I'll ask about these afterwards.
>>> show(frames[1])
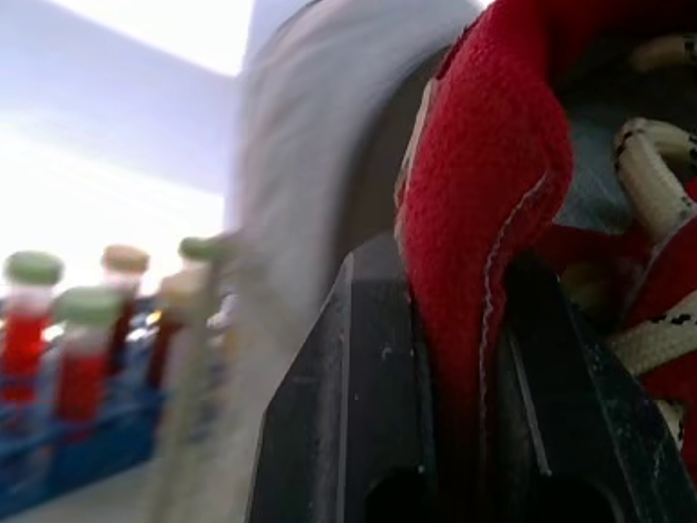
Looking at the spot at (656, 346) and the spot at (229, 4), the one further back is the spot at (229, 4).
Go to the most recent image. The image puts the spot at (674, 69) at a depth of 0.096 m.
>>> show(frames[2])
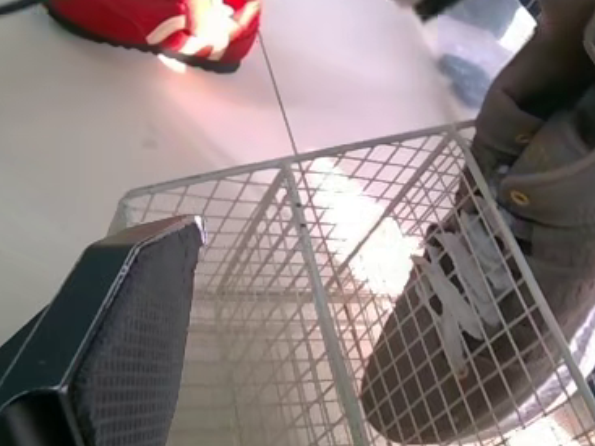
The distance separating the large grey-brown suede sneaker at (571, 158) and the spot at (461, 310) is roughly 0.092 m.
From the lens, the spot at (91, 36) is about 0.488 m away.
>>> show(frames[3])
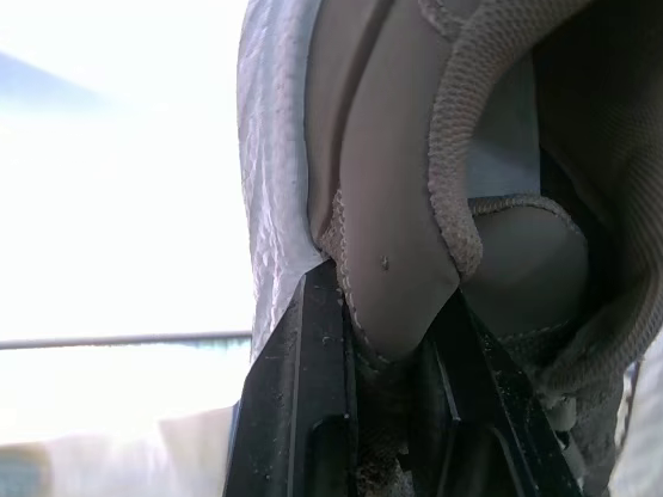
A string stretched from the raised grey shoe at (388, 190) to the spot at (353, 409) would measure 0.029 m.
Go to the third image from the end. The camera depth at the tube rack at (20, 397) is 0.461 m.
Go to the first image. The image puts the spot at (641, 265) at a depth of 0.086 m.
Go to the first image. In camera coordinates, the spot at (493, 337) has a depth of 0.070 m.
